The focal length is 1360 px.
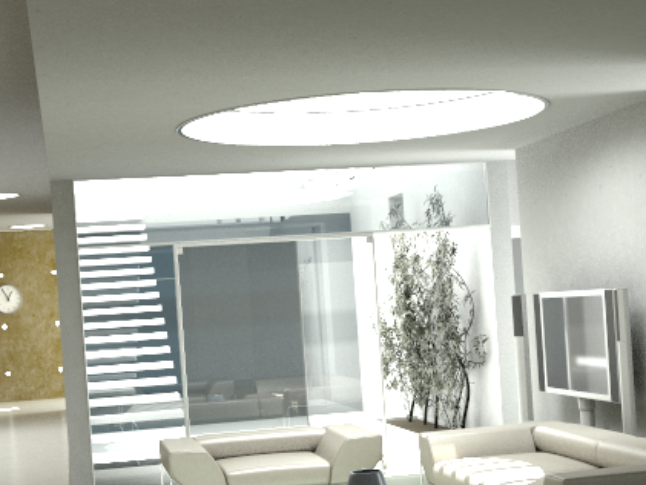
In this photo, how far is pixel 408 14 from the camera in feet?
19.2

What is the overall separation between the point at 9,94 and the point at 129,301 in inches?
82.7

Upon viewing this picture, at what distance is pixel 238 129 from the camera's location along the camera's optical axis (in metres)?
9.95

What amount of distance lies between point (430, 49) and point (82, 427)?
6.15m

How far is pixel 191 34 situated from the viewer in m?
5.97

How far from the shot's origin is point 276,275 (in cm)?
1202

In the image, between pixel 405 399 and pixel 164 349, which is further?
pixel 405 399

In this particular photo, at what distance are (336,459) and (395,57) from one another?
3429 mm

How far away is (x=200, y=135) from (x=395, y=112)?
1602 millimetres

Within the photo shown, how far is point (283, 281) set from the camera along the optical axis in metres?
12.0

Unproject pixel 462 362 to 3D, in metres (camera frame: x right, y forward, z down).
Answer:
(1.34, 12.96, 1.15)

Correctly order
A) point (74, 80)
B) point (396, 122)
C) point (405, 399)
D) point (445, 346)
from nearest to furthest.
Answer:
1. point (74, 80)
2. point (396, 122)
3. point (445, 346)
4. point (405, 399)

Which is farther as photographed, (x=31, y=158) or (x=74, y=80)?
(x=31, y=158)

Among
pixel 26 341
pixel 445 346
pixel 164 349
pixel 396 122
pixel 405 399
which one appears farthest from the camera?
pixel 26 341

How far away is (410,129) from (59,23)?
4.98m

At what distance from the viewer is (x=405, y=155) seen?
11.6 meters

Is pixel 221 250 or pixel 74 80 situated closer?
pixel 74 80

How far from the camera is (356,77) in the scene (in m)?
7.38

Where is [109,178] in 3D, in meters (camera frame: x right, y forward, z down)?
(-1.84, 11.83, -0.55)

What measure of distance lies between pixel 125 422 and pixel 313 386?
1683 mm

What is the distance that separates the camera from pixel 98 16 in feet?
18.0

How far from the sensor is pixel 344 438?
9354mm

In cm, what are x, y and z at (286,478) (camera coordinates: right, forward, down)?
(-25, 919, 160)
